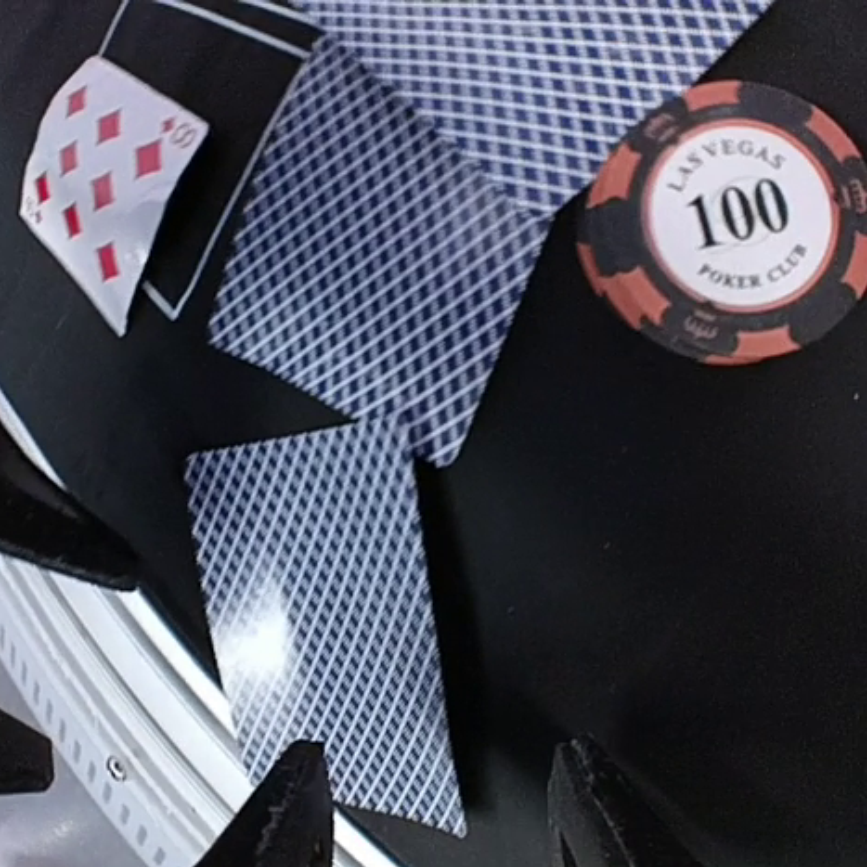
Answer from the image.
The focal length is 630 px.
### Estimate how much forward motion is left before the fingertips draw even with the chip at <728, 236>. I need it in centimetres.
1.8 centimeters

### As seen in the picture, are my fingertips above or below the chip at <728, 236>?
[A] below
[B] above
A

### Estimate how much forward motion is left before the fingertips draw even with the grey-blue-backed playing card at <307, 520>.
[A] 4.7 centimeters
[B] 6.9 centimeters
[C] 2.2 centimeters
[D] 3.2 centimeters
A

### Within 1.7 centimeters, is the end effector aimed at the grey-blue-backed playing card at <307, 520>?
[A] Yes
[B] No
B

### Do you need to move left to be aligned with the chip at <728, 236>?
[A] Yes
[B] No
B

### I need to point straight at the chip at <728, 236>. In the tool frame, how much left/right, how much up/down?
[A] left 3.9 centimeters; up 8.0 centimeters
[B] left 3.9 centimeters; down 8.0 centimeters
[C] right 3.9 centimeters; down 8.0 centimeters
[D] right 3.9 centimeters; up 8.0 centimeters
D

